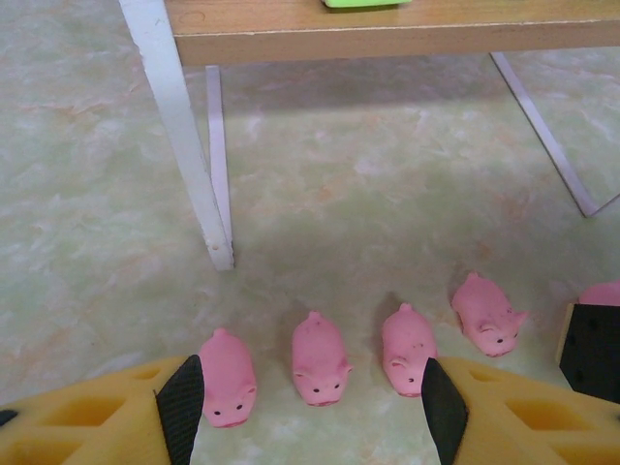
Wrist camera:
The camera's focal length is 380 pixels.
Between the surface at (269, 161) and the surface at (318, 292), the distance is 113 millimeters.
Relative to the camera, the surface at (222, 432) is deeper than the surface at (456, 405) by 130 millimeters.
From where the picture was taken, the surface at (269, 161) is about 298 millimeters away.
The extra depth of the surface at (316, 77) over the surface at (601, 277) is 81 millimeters.
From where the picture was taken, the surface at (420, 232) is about 277 millimeters away.
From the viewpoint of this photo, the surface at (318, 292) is 249 millimeters away.
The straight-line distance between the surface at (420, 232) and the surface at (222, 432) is 183 millimeters.
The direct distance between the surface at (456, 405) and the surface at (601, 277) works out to 265 millimeters.
